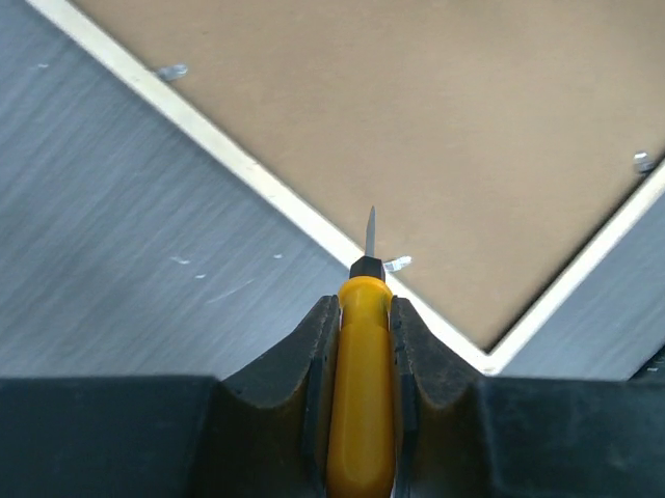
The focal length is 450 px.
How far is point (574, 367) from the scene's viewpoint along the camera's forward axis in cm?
36.0

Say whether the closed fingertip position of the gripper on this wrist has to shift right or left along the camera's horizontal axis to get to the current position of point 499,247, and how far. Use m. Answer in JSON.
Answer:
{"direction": "right", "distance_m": 0.114}

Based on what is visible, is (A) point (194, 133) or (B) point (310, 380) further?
(A) point (194, 133)

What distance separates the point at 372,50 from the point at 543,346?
26.3 centimetres

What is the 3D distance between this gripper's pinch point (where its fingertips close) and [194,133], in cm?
19.1

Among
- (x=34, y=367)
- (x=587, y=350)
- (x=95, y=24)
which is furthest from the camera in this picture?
(x=587, y=350)

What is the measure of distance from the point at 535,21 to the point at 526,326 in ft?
0.711

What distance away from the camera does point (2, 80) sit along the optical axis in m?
0.292

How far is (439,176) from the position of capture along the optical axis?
0.311 meters

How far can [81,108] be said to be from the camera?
0.297 m

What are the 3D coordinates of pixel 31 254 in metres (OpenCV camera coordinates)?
(-0.199, 0.004, 0.313)

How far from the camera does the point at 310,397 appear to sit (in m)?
0.077

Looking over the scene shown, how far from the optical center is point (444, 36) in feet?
0.963

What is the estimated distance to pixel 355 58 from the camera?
0.962 ft

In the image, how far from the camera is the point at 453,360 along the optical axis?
8.9cm

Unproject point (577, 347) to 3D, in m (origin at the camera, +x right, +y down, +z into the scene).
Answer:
(0.204, 0.082, 0.356)

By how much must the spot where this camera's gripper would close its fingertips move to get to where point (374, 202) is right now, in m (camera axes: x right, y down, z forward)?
(0.020, -0.051, 0.163)

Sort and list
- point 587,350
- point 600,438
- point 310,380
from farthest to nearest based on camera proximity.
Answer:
1. point 587,350
2. point 310,380
3. point 600,438

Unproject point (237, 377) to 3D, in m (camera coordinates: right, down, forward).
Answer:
(-0.017, 0.023, 0.082)

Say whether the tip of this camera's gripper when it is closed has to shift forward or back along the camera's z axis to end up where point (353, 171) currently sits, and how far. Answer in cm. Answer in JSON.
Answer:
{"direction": "forward", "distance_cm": 15.8}

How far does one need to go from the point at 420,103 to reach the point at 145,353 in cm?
26.1

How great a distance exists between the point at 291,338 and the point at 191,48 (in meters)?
0.246

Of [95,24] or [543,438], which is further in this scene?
[95,24]

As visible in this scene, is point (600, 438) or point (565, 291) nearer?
point (600, 438)

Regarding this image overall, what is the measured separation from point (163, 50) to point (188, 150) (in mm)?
62

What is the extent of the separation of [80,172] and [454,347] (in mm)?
283

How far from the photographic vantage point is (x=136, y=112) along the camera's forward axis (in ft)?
0.985
